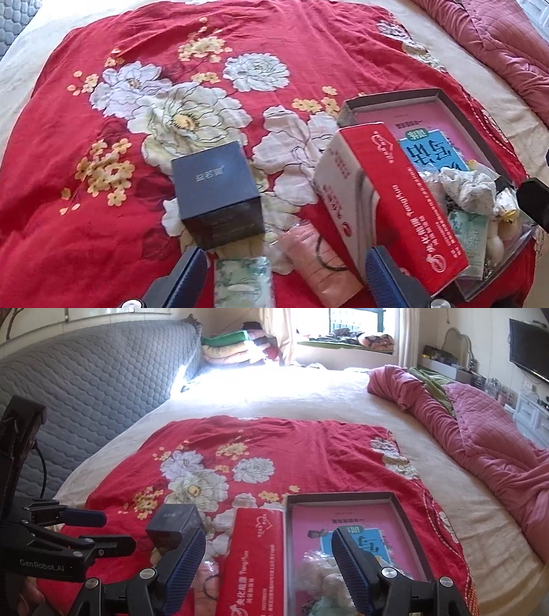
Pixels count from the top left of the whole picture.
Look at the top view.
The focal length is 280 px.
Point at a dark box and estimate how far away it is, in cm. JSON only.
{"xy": [218, 195], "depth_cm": 23.5}
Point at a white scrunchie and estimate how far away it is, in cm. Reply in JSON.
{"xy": [471, 189], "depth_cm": 24.8}
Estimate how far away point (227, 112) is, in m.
0.36
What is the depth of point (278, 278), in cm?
26.8
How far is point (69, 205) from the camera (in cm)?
26.7
